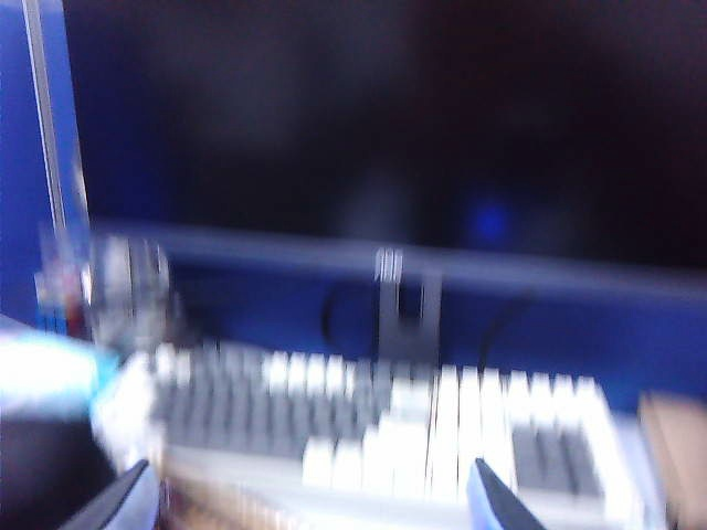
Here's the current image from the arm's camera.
- How far apart, point to point, are the point at (658, 186) and the point at (547, 296)? I need it in cm. Round it. Tell me briefly.
- Just about 19 centimeters.
- the depth at the point at (213, 83)? I need it in cm. Round it. Tell me briefly.
- About 42 centimeters from the camera.
- Ranking the point at (658, 186) and the point at (360, 304) by distance from the camera, which comes out farther? Tell me briefly.
- It's the point at (360, 304).
- whats closer to the camera the point at (547, 296) or the point at (601, 231)
Tell me briefly.
- The closer one is the point at (601, 231).
- How do the point at (411, 182) and the point at (566, 310) compare, which is closer to the camera? Tell me briefly.
- Should be the point at (411, 182).
